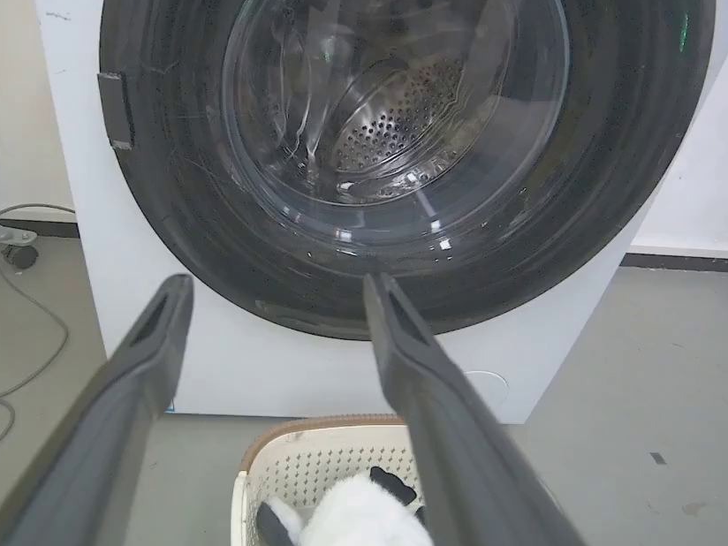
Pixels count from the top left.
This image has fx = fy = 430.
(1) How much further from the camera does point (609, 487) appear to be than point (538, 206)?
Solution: 231 mm
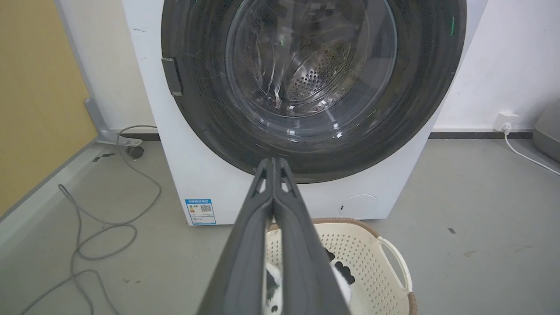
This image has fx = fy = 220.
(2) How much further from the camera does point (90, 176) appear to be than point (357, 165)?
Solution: 390 mm
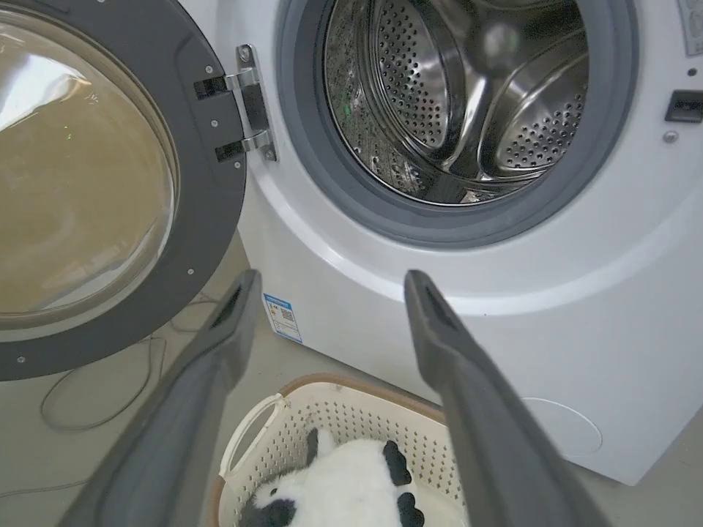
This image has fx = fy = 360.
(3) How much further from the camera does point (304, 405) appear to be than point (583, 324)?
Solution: 135 mm
